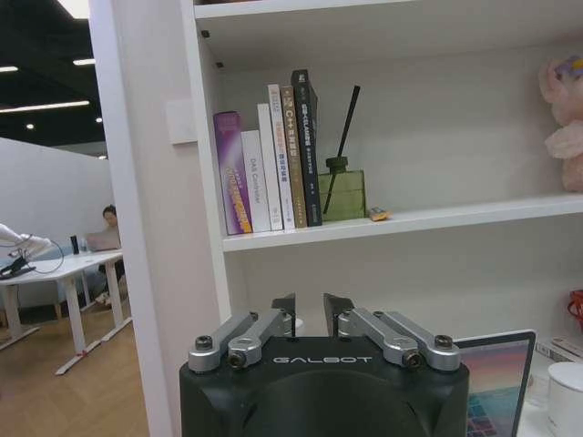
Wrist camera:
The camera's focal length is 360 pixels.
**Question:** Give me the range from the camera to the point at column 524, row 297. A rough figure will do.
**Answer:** The point at column 524, row 297 sits about 0.82 m away.

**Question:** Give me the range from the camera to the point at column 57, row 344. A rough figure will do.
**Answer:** The point at column 57, row 344 sits about 3.15 m away.

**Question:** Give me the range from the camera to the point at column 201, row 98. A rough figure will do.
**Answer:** The point at column 201, row 98 sits about 0.53 m away.

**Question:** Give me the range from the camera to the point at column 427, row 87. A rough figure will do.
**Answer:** The point at column 427, row 87 sits about 0.78 m away.

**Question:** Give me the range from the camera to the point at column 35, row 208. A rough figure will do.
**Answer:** The point at column 35, row 208 sits about 4.21 m away.

